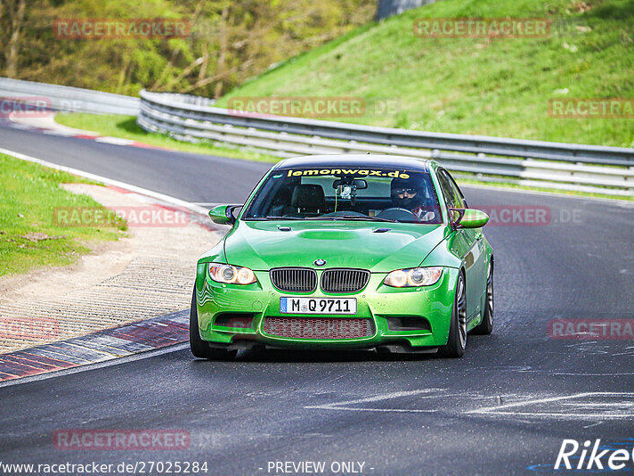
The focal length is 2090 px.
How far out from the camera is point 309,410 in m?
13.0

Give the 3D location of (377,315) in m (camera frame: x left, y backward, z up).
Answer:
(-0.45, -15.42, -0.58)

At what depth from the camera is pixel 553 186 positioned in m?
48.3

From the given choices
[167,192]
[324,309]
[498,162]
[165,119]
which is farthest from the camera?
[165,119]

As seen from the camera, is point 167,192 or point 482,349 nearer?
point 482,349

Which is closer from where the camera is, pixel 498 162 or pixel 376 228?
pixel 376 228

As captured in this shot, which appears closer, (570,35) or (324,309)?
(324,309)

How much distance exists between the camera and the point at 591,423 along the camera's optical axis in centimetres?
1228

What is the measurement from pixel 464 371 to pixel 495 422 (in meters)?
3.21

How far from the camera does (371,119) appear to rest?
2835 inches

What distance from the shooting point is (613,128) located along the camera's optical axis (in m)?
59.5

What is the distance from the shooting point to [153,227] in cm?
3172

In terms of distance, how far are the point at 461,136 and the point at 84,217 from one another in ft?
69.6

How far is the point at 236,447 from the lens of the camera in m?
11.3

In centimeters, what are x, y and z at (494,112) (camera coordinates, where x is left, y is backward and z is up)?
(-566, -6650, 399)

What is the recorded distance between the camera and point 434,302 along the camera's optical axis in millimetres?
15680

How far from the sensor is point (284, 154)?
5603 centimetres

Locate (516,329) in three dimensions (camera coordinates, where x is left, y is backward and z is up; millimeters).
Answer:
(-1880, -19610, -858)

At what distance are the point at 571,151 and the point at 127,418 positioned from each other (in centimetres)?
3674

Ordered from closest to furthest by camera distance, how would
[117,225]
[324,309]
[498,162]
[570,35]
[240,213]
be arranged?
[324,309] → [240,213] → [117,225] → [498,162] → [570,35]

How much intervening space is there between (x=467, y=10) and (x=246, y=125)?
2265 cm

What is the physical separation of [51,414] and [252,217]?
5517mm

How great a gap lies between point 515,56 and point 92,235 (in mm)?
47268
